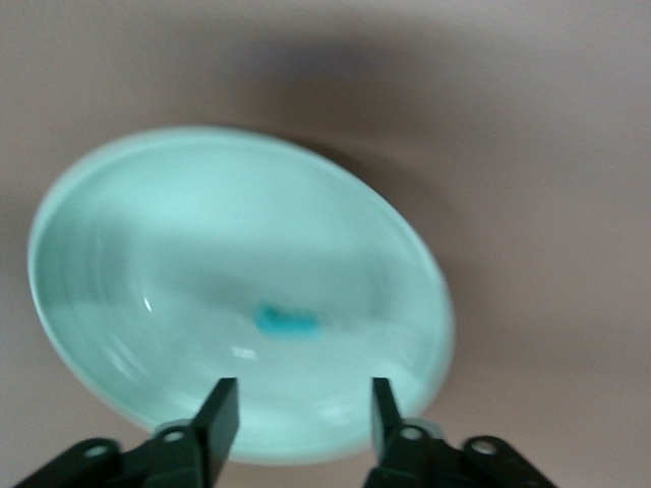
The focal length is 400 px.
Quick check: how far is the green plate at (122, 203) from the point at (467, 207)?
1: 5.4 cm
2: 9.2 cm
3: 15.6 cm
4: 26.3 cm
3

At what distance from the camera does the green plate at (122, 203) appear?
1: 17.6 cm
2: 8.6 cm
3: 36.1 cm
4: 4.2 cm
1

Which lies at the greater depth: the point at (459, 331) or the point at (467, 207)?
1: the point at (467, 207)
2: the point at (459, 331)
2

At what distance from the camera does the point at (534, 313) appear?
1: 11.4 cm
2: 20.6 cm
2

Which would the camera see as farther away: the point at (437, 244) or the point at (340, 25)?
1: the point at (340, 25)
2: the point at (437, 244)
2

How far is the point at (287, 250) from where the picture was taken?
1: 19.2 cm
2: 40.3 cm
1

